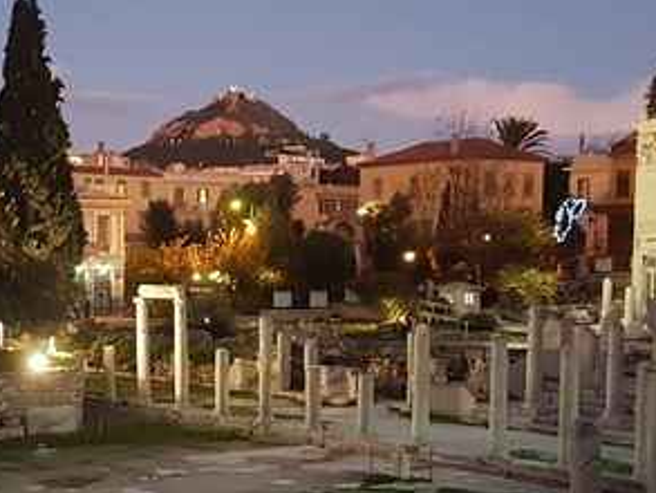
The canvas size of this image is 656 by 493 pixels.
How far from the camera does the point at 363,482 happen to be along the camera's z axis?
21820 mm

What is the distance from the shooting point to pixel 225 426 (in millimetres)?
27804

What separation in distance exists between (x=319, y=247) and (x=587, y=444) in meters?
39.9

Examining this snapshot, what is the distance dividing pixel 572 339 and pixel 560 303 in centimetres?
2763

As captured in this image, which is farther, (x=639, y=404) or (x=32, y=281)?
(x=32, y=281)

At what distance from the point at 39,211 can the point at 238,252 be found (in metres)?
15.8

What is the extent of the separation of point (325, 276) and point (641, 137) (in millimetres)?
14602

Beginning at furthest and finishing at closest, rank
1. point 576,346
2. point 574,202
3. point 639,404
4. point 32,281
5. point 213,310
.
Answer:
point 574,202, point 213,310, point 32,281, point 576,346, point 639,404

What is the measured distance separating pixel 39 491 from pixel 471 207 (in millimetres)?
43295

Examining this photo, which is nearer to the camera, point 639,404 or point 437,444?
point 639,404

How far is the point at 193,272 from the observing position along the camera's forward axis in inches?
1960

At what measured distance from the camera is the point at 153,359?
3644cm

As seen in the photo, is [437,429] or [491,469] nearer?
[491,469]

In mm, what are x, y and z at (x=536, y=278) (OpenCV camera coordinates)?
(7953, 1286, 51143)

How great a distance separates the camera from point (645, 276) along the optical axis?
141 feet

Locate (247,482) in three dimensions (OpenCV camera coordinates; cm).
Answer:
(-135, 395, 2156)

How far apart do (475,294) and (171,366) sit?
50.2 ft

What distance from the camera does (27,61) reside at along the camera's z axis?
34.9 m

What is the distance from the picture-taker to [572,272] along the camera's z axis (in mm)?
65117

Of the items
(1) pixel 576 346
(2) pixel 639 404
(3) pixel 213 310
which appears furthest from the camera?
(3) pixel 213 310

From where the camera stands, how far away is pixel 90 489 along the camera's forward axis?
67.9ft

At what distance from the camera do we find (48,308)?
1180 inches

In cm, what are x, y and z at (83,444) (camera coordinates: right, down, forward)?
(-506, 411, 2652)
